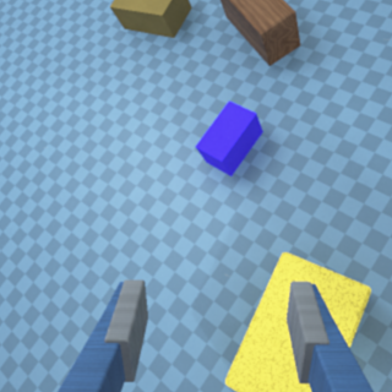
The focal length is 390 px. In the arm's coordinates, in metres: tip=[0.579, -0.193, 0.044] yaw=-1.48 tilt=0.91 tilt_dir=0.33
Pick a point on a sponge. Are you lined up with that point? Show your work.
Sponge: pixel (271, 346)
Where the gripper would land, going straight down: (265, 322)
Offset right in the picture ≈ 0.004 m
Offset up in the picture ≈ -0.014 m
Picture right, in the arm's axes = (cos(yaw), sin(yaw)) = (cos(-1.48), sin(-1.48)) = (0.091, -0.996)
Picture up, in the arm's axes = (-sin(yaw), cos(yaw)) = (0.996, 0.091)
Move = offset right · picture right + offset up · picture up = 0.004 · (0.091, -0.996) + (-0.014) · (0.996, 0.091) = (-0.014, -0.005) m
New position = tip + move = (0.579, -0.193) + (-0.014, -0.005) = (0.565, -0.198) m
Distance to move = √((-0.014)² + (-0.005)²) = 0.015 m
Lined up (within 0.02 m)? 0.015 < 0.02, so yes
